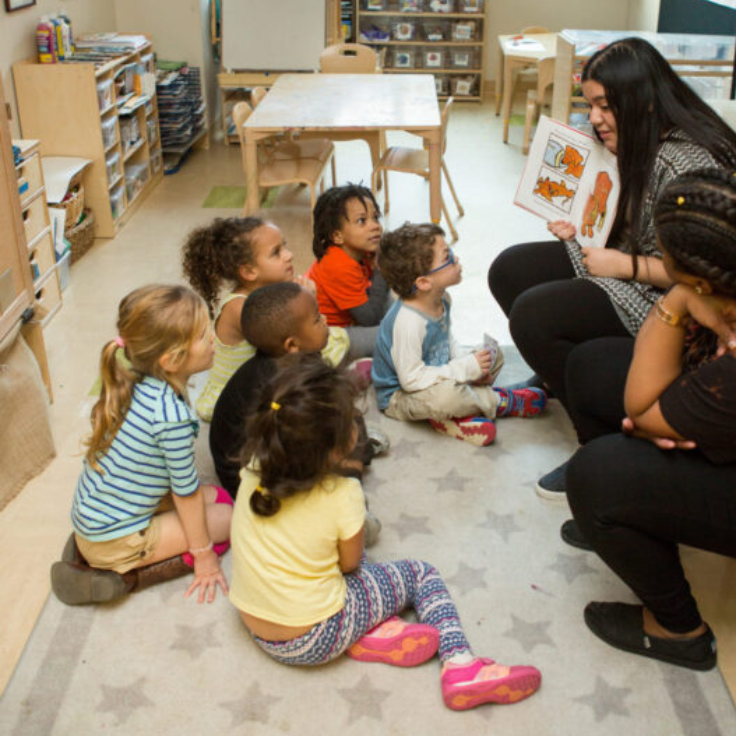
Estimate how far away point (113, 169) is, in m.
4.195
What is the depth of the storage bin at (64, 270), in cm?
356.2
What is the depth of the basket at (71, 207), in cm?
377.5
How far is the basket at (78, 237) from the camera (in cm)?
387.9
